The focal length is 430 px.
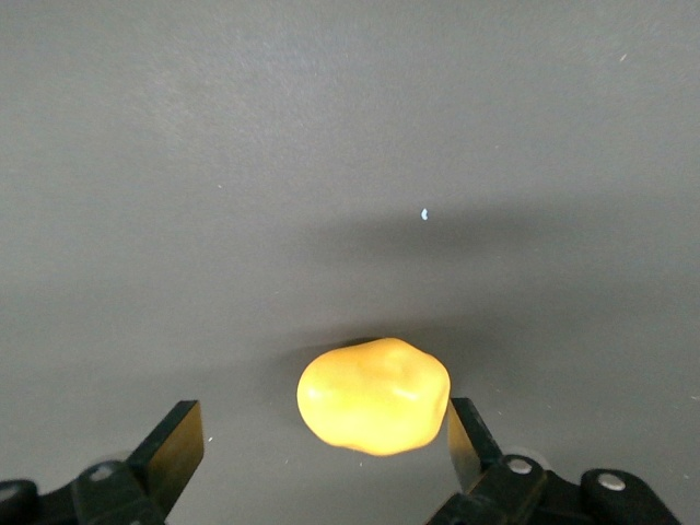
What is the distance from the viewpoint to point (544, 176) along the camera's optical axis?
25.5 cm

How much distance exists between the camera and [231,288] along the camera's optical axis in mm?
272

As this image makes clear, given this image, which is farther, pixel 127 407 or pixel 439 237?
pixel 127 407

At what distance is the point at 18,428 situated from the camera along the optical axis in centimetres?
29.6

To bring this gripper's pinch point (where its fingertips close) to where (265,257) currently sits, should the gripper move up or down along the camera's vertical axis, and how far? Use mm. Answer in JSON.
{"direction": "up", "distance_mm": 68}

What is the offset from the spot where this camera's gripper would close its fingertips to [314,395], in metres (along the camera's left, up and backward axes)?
(0.011, -0.009, -0.070)

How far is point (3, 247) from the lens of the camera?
26.7 cm

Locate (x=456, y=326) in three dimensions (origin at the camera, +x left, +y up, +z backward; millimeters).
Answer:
(-68, -39, -278)

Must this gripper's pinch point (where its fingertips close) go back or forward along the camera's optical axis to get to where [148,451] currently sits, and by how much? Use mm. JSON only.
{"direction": "back", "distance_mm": 47}

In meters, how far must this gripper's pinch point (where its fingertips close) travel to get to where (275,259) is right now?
0.130

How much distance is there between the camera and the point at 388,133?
250mm

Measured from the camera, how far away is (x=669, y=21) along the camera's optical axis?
0.773 ft

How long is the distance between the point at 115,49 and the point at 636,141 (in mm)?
309

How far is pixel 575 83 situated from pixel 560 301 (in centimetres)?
13.2

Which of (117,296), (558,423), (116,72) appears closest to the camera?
(116,72)

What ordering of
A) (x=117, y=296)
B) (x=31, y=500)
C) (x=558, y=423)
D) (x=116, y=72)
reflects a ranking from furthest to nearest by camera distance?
(x=558, y=423), (x=117, y=296), (x=116, y=72), (x=31, y=500)

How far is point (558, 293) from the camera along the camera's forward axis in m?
0.272

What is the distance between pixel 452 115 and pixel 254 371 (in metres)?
0.206

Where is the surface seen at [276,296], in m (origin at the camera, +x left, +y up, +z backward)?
(0.050, -0.019, -0.274)

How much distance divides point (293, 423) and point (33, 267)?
0.651 feet

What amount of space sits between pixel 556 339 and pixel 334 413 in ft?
0.512

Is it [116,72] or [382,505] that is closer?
[116,72]

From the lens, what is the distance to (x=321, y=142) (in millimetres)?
252

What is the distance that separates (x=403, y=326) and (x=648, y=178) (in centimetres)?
17.5

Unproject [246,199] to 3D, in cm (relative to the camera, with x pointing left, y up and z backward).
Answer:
(6.5, 4.1, -25.9)

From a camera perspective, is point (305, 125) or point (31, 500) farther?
point (305, 125)

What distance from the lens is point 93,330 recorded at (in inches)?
11.00
